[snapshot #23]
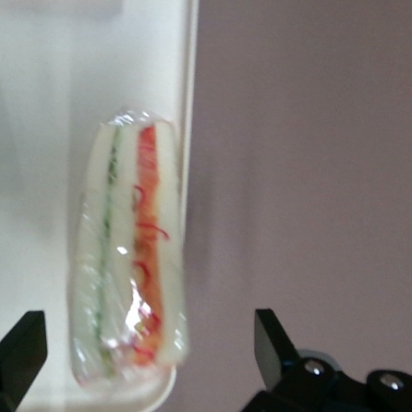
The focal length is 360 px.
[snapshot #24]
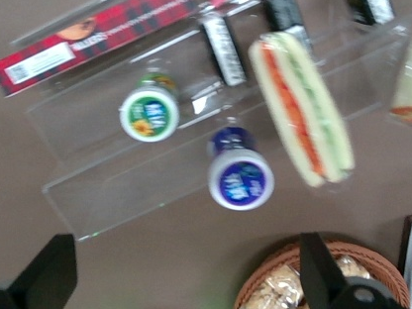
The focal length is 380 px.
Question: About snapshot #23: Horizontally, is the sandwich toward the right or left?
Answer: left

